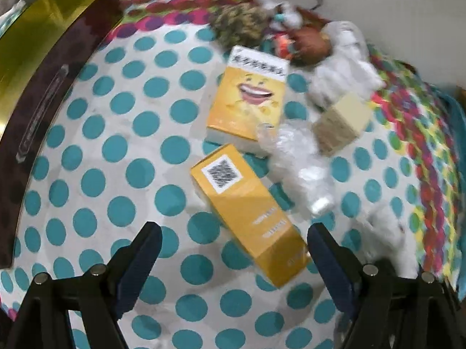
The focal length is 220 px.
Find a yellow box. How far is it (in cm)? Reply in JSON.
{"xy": [264, 231], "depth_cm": 11.5}
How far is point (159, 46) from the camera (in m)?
0.199
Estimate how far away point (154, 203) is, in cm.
15.8
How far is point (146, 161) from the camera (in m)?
0.166
